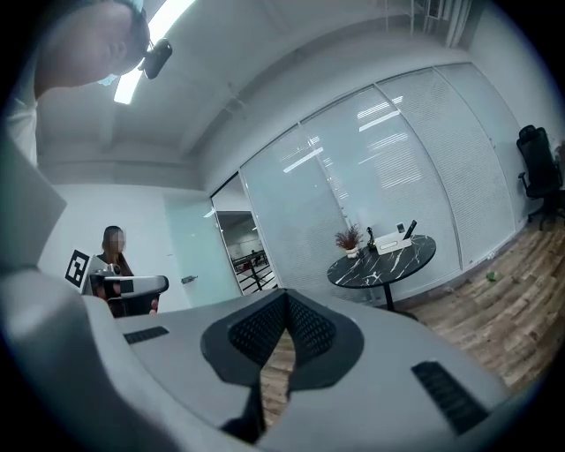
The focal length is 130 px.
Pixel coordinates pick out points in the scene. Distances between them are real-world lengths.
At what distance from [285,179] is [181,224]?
1.665 meters

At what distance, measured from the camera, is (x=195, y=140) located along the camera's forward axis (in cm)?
194.7

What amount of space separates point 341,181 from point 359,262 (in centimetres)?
84.4

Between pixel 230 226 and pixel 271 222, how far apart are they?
58.88 inches

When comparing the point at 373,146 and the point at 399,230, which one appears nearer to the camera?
the point at 399,230

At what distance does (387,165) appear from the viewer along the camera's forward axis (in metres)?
1.082

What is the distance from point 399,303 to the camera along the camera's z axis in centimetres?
105.9

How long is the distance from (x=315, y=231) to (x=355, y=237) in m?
0.491

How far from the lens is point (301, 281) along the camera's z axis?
1.595 meters

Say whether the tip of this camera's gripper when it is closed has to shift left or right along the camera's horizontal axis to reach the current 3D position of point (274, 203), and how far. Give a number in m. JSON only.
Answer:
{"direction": "left", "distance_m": 0.132}

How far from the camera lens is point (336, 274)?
2.863 ft

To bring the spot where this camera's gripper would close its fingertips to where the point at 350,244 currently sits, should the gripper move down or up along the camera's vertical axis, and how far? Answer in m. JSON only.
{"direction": "down", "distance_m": 0.116}

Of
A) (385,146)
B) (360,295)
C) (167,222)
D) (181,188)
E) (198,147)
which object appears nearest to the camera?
(385,146)

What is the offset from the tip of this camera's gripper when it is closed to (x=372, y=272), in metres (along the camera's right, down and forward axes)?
(0.513, 0.227, 0.566)

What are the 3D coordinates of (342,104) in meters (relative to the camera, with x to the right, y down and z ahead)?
(0.673, -1.414, 1.189)

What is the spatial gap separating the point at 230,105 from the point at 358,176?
222.9 cm

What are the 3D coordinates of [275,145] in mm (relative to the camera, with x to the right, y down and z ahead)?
(-133, -1049, 1618)

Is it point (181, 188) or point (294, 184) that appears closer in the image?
point (294, 184)

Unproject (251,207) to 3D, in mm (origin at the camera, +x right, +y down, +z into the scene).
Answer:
(-494, -232, 1855)

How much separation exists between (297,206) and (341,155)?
2.455 feet

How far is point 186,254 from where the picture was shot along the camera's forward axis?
163.5 centimetres

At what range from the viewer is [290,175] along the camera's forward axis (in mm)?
1557

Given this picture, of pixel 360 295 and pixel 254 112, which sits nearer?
pixel 360 295

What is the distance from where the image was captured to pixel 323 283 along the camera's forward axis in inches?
57.89

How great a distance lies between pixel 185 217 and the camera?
1.803 m

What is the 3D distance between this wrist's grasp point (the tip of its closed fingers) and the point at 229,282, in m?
2.350

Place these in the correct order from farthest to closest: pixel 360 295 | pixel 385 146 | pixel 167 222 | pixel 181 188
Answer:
pixel 181 188 > pixel 167 222 > pixel 360 295 > pixel 385 146
